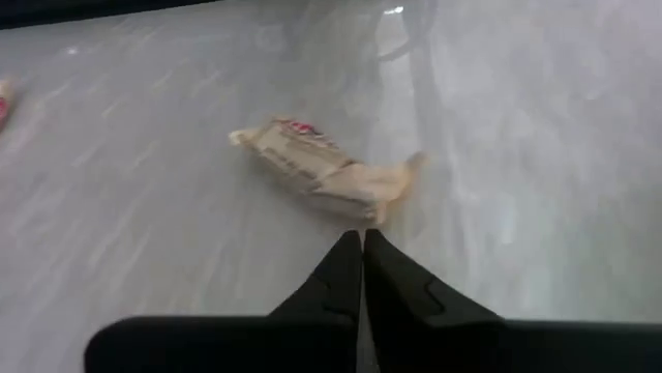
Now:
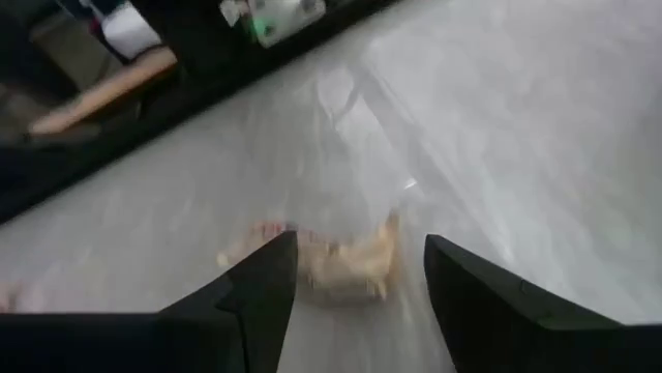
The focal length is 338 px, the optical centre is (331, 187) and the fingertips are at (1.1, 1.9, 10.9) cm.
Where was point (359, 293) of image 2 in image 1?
[356, 210]
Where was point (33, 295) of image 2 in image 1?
[35, 107]
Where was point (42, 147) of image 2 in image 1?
out of view
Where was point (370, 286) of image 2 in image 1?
[370, 208]
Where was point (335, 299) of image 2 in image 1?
[331, 210]
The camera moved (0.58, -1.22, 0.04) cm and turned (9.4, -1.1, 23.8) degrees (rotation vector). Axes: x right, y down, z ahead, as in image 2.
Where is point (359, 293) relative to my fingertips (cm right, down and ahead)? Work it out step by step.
Match in image 1: (356, 210)
Lens distortion: small
With the camera's turn undone = (356, 210) rotated by (-9.4, 1.1, -23.8) degrees = (382, 251)
Shift in y = 251 - 293 = -42 px
Pixels from centre = 251 - 187 = 64 px
Depth = (focal length * move down - pixels from centre * move ahead) / shift = (338 * (-1.22) - 64 * 0.04) / (-42) = (-412.36 - 2.56) / (-42) = -414.92 / (-42) = 9.9 cm
Right of the camera = (x - centre x) * depth / focal length = (359 - 331) * 9.9 / 338 = 0.8 cm
Down from the camera = (y - centre y) * depth / focal length = (293 - 187) * 9.9 / 338 = 3.1 cm
Offset = (right, down, depth) - fingertips = (0.8, 3.1, 9.9) - (1.1, 1.9, 10.9) = (-0.3, 1.2, -1.0) cm
If I closed now, would that point be between the fingertips? yes
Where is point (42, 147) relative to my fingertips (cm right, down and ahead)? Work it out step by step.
Match in image 1: out of view, so can't triangulate
Estimated depth ~ 23.7 cm
Right of the camera ~ -20.6 cm
Down from the camera ~ -2.8 cm
Offset = (right, down, depth) - fingertips = (-20.6, -2.8, 23.7) - (1.1, 1.9, 10.9) = (-21.7, -4.7, 12.8) cm
If I closed now, would that point be between the fingertips? no
